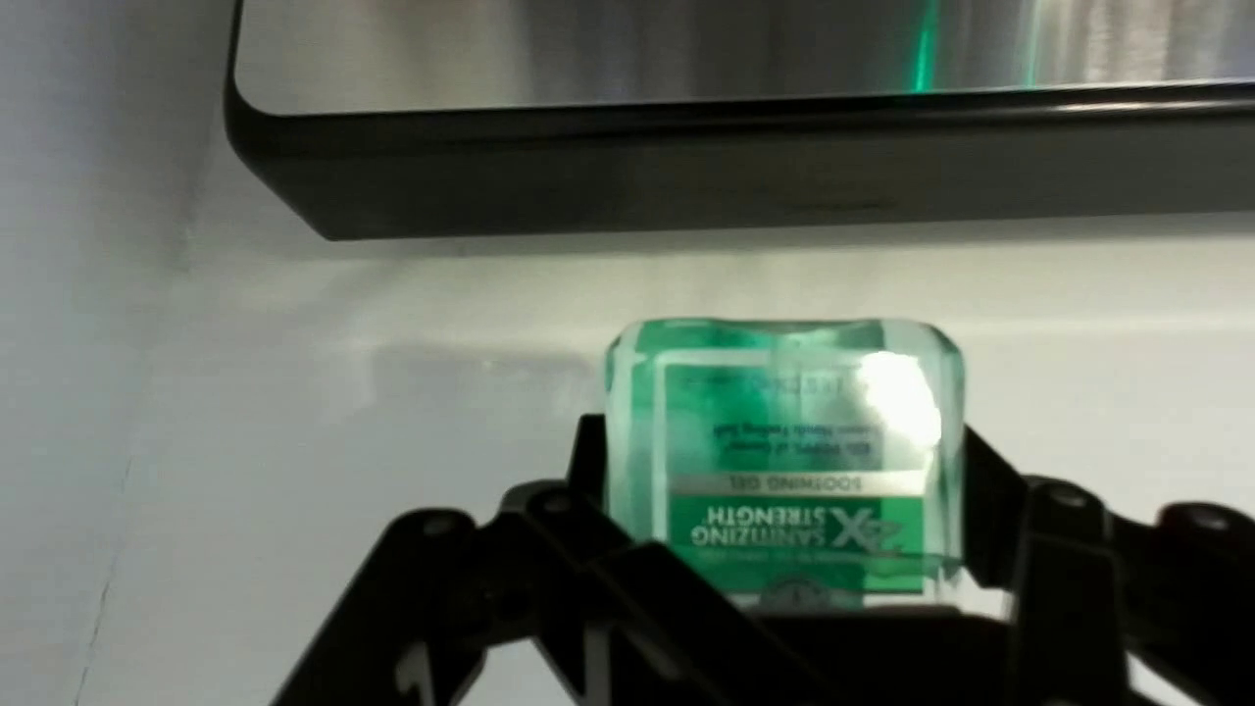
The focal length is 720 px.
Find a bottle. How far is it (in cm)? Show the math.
Position in the image: (786, 420)
Opposite edges: (608, 465), (962, 466)
Span in pixels = sqrt((962 - 608)^2 + (466 - 465)^2) = 354 px
Actual span ≈ 6.5 cm
Distance = focal length * actual span / span in pixels = 720 * 6.5 / 354 = 13.2 cm
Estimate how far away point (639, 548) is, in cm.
10.0
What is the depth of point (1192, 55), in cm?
18.6
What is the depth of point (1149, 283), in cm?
28.7
